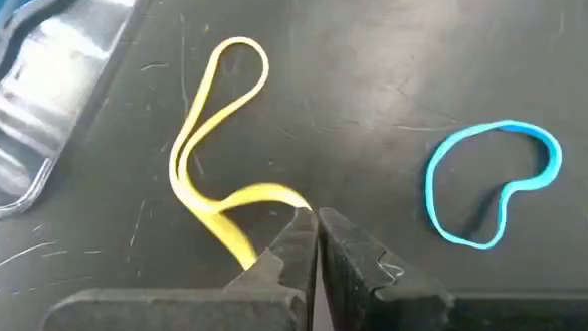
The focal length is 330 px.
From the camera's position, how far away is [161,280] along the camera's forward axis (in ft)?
0.497

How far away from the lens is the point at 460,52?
0.470 feet

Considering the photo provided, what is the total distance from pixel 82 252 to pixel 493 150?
0.195m

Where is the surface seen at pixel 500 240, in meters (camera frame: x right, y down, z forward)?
(0.092, 0.034, 0.145)

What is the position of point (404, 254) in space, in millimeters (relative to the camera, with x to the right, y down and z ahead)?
(50, 40, 148)

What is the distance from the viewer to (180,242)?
15.0cm

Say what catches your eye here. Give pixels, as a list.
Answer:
- yellow rubber band (181, 172)
- blue rubber band (492, 182)

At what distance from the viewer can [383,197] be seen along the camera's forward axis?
0.481ft

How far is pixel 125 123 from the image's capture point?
14.9cm

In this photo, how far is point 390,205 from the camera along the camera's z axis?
147mm

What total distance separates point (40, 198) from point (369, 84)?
6.42 inches

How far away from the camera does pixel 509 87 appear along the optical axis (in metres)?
0.143

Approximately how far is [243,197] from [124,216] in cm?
5.8

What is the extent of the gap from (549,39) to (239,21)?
0.446ft

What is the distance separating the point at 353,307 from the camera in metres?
0.065
